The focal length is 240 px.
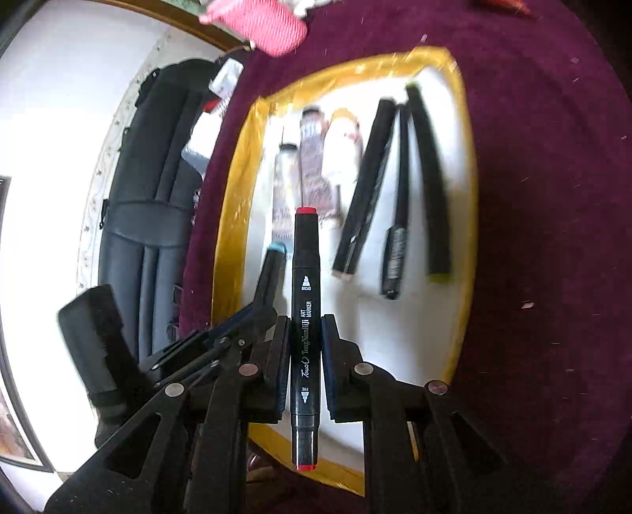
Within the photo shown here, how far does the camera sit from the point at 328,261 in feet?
0.605

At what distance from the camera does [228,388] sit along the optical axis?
0.072m

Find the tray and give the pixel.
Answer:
(462,300)

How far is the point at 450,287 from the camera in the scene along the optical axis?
0.123 metres

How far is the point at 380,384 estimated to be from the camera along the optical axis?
7.3 centimetres

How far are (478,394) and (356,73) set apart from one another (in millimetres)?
238

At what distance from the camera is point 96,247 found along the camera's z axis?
89.9cm

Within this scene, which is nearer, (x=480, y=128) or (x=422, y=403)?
(x=422, y=403)

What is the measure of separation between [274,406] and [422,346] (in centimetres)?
10.2

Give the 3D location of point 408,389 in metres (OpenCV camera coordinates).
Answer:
(0.037, 0.046, 0.073)

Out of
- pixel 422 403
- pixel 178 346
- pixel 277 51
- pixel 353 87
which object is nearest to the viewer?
pixel 422 403

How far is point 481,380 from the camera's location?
0.106 meters

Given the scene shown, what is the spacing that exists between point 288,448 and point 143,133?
4.227ft

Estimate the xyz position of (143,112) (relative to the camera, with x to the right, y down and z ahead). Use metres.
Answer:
(-0.802, -0.734, 0.849)

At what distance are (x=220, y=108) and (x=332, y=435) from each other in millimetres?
1066

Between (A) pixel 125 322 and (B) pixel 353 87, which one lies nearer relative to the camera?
(B) pixel 353 87

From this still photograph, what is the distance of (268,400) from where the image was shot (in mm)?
72

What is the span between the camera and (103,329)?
0.112m
